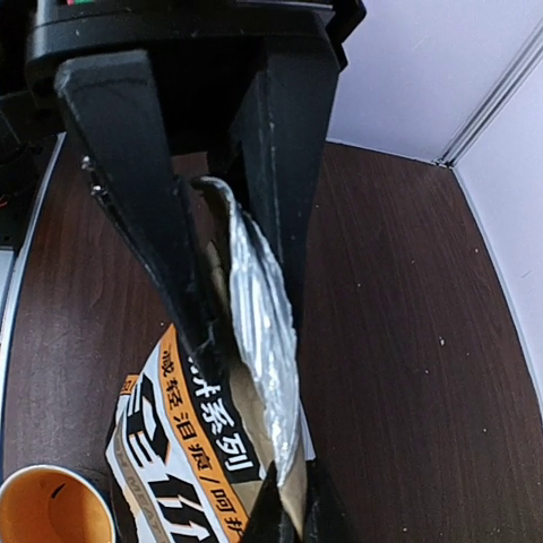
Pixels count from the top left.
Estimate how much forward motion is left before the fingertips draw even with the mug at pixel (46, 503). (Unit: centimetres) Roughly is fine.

around 8 centimetres

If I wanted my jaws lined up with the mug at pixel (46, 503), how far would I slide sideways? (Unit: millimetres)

222 millimetres left

